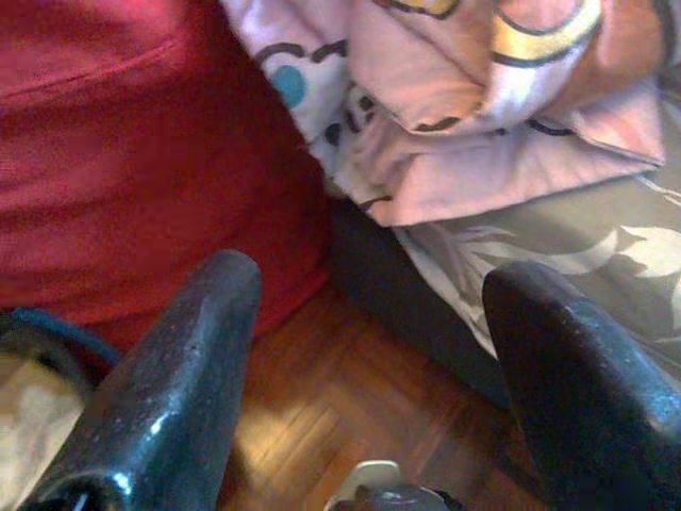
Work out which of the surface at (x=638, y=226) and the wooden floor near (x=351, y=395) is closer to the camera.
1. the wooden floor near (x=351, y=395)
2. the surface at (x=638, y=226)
2.
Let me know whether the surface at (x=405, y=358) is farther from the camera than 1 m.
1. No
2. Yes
1.
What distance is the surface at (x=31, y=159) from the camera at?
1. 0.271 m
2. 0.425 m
1.
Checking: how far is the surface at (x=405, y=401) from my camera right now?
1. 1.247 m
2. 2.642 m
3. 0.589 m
3.
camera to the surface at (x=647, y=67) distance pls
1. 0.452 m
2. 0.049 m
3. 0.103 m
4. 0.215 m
4.
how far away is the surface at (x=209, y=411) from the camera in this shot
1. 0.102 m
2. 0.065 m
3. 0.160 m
2.
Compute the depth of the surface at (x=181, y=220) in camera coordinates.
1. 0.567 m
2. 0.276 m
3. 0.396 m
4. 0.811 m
3.
